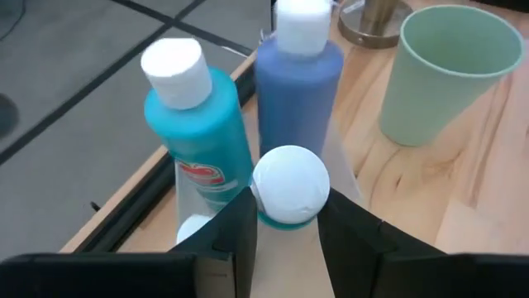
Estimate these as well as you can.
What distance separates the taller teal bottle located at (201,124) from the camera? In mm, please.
130 mm or so.
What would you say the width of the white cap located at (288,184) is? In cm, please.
About 2.6 cm.
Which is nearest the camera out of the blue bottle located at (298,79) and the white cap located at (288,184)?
The closer one is the white cap.
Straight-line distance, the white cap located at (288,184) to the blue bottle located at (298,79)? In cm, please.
Just about 5.8 cm.
